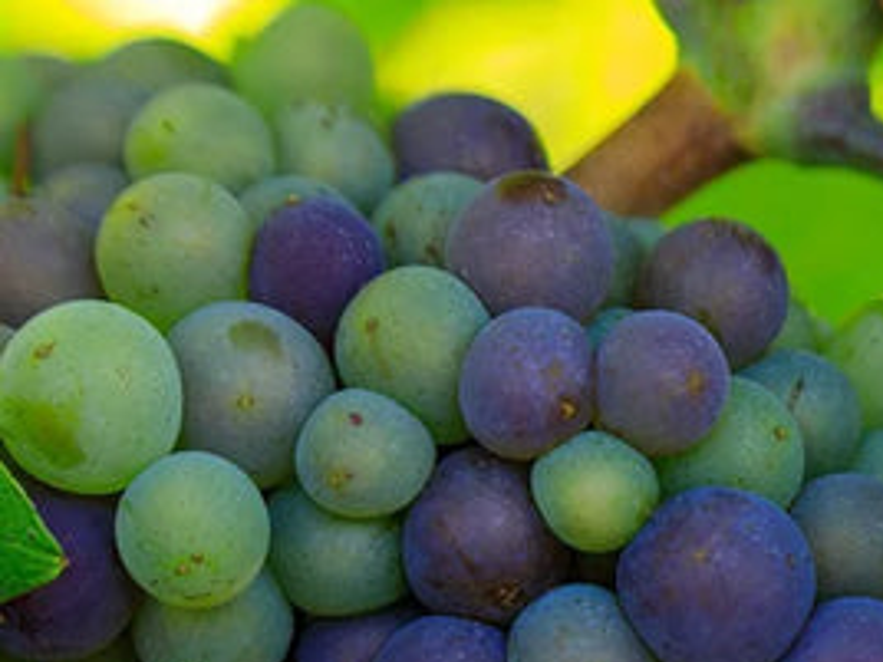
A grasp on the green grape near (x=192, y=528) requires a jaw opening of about 1.2 cm.
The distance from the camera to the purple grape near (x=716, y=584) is 30.0 cm.
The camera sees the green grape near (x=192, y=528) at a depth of 30.3 cm.
